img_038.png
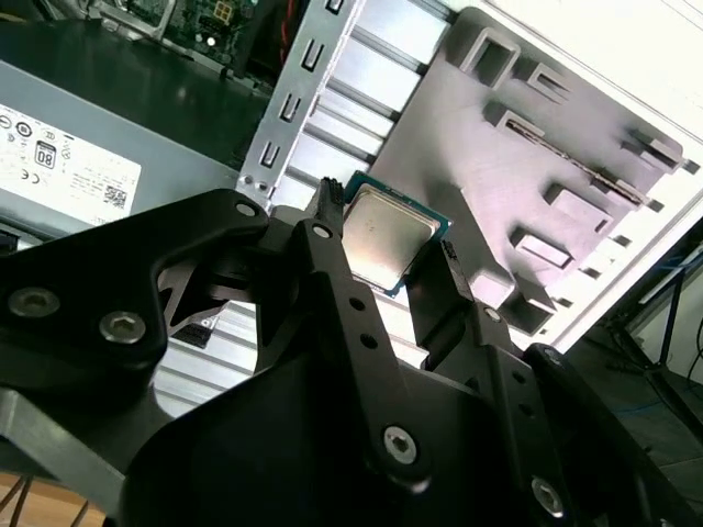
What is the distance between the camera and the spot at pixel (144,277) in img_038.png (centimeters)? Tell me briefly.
The spot at pixel (144,277) in img_038.png sits about 7.6 cm away.
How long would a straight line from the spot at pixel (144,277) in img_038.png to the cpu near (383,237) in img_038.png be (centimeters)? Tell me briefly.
approx 8.5 cm
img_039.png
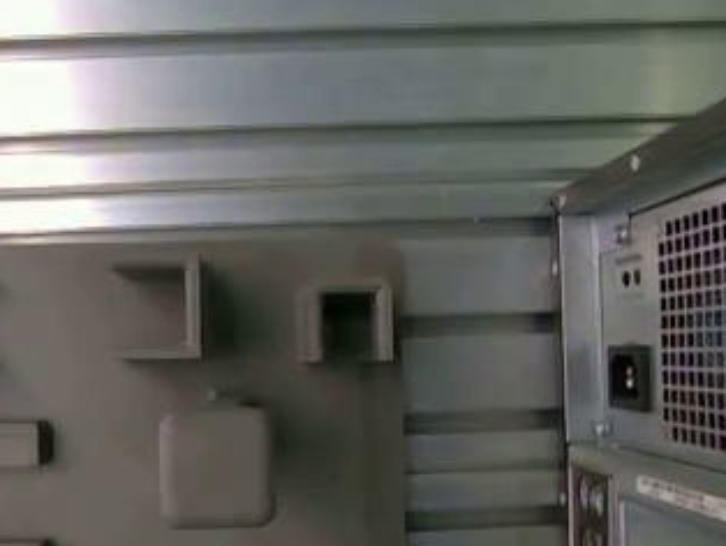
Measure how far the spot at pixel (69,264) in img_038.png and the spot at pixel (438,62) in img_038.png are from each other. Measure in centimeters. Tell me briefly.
30.8 cm
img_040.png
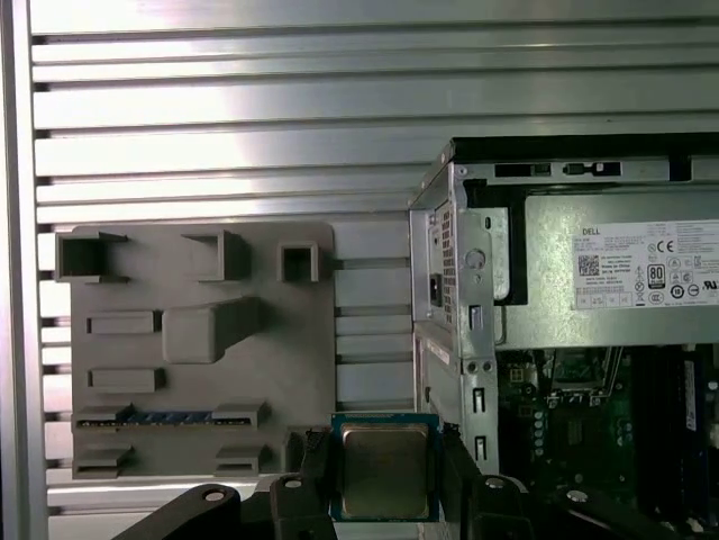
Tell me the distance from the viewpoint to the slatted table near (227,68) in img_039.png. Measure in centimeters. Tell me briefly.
Its depth is about 37.9 cm.
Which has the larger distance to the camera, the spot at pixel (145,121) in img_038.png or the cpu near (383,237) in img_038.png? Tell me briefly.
The spot at pixel (145,121) in img_038.png, I'd say.
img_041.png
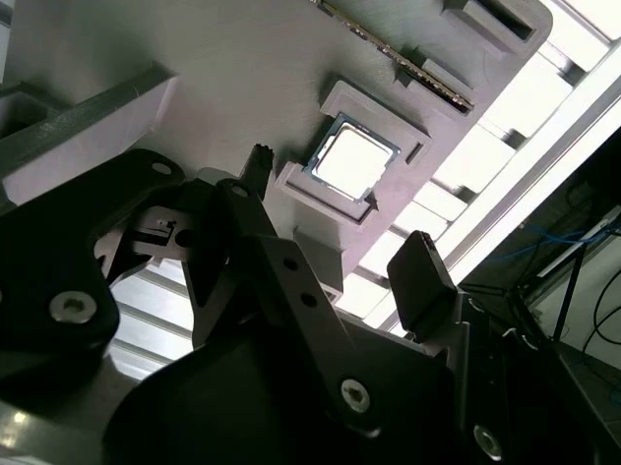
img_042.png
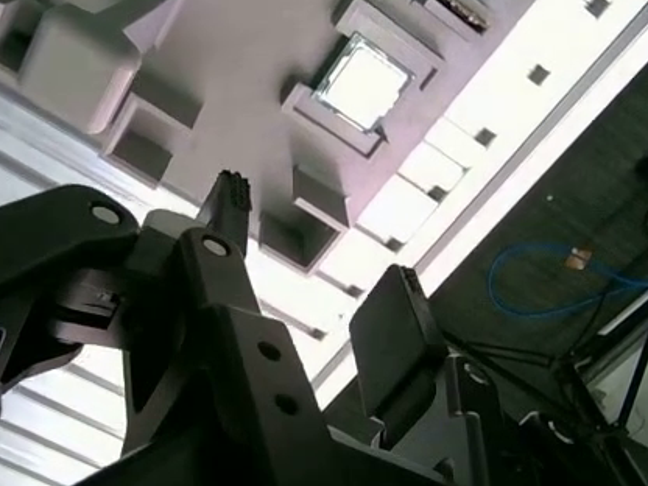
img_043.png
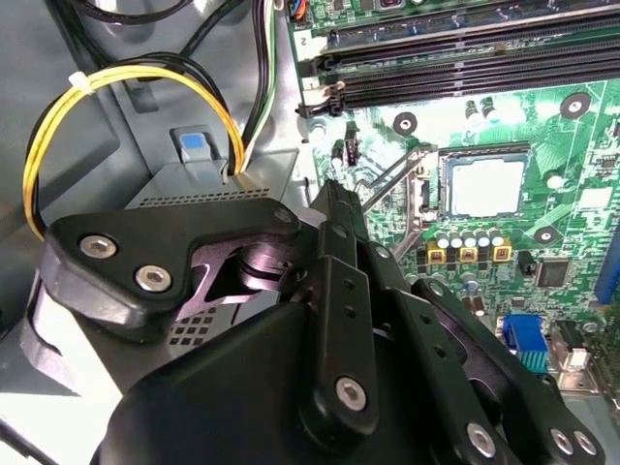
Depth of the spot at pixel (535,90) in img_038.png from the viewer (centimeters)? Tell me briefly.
Roughly 32.4 cm from the viewpoint.
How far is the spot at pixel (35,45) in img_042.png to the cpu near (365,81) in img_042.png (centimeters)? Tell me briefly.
It comes to 17.1 cm.
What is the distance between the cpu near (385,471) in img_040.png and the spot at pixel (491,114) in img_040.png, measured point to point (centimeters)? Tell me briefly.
It comes to 32.1 cm.
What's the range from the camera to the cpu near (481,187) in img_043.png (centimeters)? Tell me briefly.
The camera is 19.6 cm from the cpu near (481,187) in img_043.png.
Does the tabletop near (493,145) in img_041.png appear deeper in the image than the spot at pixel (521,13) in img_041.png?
yes
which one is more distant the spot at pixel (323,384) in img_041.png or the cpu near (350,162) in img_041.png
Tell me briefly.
I think the cpu near (350,162) in img_041.png.
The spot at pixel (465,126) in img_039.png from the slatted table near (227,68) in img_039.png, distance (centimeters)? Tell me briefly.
10.0 cm or so.
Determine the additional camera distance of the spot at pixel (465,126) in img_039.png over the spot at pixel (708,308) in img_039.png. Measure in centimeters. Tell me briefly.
The spot at pixel (465,126) in img_039.png is farther by 10.1 cm.
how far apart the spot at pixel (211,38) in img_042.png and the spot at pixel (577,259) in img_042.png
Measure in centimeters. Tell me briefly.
My estimate is 123.1 cm.
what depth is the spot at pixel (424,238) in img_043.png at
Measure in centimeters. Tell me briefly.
Its depth is about 22.9 cm.
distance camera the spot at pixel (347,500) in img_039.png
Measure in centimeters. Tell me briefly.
The depth is 36.2 cm.
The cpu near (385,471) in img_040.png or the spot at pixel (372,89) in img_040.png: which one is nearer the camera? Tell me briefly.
It looks like the cpu near (385,471) in img_040.png is nearer.
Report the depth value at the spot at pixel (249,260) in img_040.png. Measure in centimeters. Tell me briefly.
It's 36.6 cm away.
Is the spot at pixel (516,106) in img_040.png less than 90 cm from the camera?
yes
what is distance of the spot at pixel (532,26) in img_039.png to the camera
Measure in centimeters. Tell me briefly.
The camera is 39.4 cm from the spot at pixel (532,26) in img_039.png.
